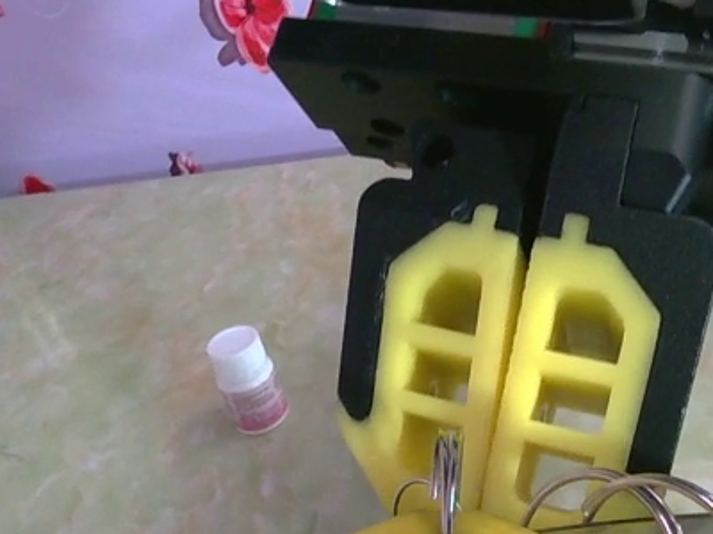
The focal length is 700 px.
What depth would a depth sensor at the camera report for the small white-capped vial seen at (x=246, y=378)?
34.5 cm
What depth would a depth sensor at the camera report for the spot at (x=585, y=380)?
9.5 cm
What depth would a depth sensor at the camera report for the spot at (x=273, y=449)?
35.1 cm
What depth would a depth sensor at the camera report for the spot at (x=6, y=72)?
74.1 cm
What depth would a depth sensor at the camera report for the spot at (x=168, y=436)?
37.8 cm
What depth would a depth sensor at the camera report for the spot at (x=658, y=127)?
9.4 cm
